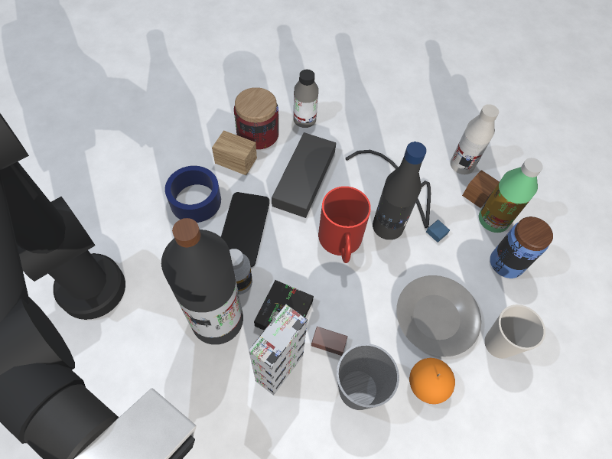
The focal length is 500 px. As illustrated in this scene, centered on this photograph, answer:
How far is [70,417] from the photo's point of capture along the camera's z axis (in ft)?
1.305

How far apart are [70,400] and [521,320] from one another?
668 mm

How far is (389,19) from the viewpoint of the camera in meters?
1.233

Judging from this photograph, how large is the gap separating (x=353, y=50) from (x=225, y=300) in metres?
0.752

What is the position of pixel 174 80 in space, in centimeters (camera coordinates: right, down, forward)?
(-29.2, -33.1, 110.4)

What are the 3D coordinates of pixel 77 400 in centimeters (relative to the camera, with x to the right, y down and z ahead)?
(-18.9, 14.1, 41.0)

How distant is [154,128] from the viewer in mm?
1035

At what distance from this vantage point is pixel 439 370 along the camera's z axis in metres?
0.749

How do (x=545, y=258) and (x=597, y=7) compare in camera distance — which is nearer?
(x=545, y=258)

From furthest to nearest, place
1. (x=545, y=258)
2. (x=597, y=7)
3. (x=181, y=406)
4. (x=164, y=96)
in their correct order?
(x=597, y=7) → (x=164, y=96) → (x=545, y=258) → (x=181, y=406)

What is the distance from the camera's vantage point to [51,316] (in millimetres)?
831

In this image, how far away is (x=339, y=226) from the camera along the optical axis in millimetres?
818

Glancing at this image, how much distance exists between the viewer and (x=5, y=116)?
103.5cm

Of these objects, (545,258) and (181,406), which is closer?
(181,406)

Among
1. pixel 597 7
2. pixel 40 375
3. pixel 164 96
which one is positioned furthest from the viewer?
pixel 597 7

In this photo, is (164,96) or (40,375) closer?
(40,375)

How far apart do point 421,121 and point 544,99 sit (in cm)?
29.9

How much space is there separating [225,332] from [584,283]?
647mm

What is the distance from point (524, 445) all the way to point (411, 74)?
79.2 centimetres

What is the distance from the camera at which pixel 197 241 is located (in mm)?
577

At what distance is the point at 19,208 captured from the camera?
1.744ft

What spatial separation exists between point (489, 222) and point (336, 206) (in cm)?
28.9

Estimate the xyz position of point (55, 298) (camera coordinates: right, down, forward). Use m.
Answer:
(-0.411, 0.113, 0.813)
